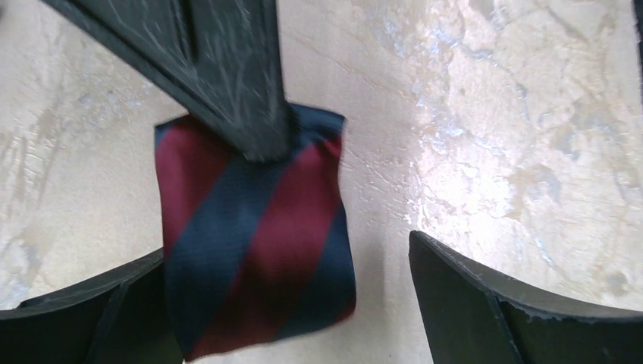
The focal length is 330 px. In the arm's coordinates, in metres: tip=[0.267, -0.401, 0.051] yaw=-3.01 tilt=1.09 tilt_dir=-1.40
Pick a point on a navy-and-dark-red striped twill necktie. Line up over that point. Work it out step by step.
Navy-and-dark-red striped twill necktie: pixel (260, 274)
Spot straight below the gripper: (309, 237)
Gap right in the picture ≈ -0.007 m
Gap up in the picture ≈ -0.014 m
Picture right, in the arm's axes = (cos(yaw), sin(yaw)) = (cos(-3.01), sin(-3.01)) = (-0.991, -0.131)
Picture up, in the arm's axes = (-sin(yaw), cos(yaw)) = (0.131, -0.991)
Move = gap right × picture right + gap up × picture up = -0.007 × (-0.991, -0.131) + (-0.014) × (0.131, -0.991) = (0.005, 0.015) m
Target = tip + move = (0.267, -0.401) + (0.005, 0.015) = (0.272, -0.386) m
Distance to move = √(0.005² + 0.015²) = 0.016 m
Lined up before the move (within 0.02 m)? 0.016 < 0.02, so yes
